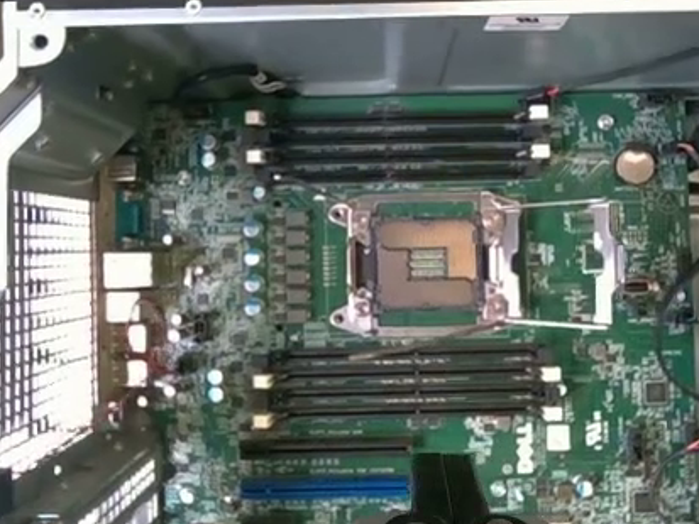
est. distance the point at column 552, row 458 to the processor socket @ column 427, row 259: 12.6 cm.
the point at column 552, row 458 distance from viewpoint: 35.4 cm.
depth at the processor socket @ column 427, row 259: 35.5 cm.
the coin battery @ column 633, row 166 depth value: 34.4 cm.
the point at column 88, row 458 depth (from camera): 32.1 cm.
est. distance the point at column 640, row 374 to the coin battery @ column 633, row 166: 11.2 cm.
